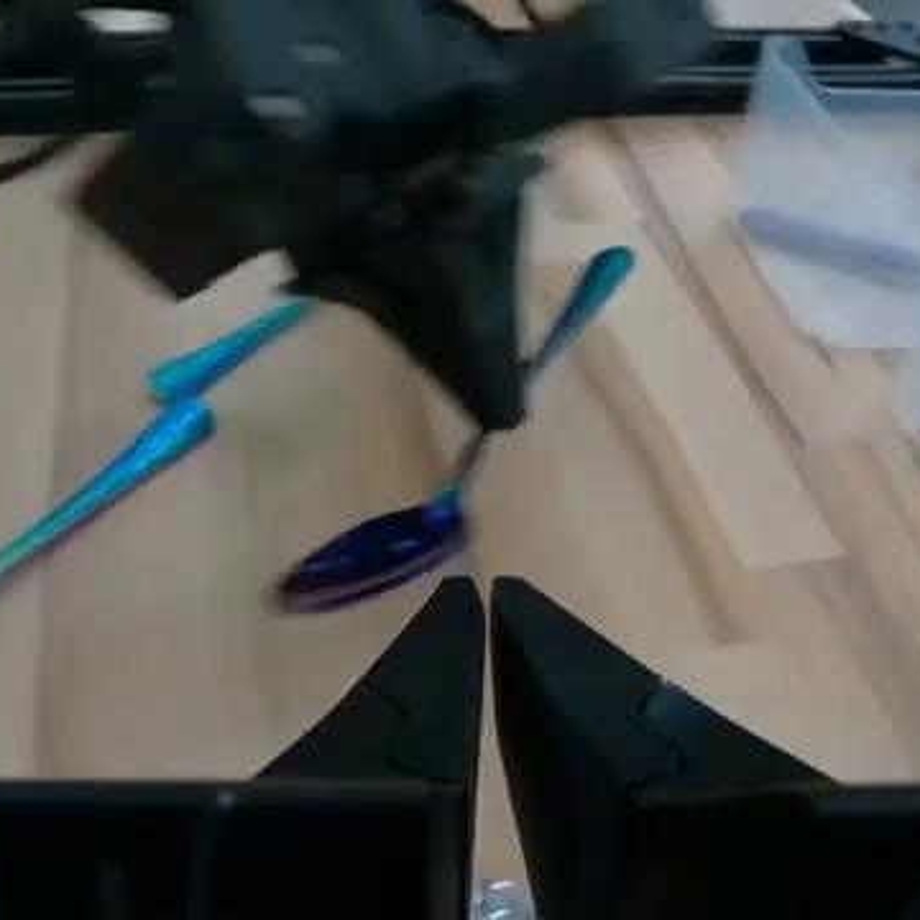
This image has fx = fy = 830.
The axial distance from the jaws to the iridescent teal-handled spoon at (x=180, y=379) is 212 mm.
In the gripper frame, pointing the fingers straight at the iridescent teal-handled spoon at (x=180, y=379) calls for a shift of 101 mm to the left and 25 mm down.
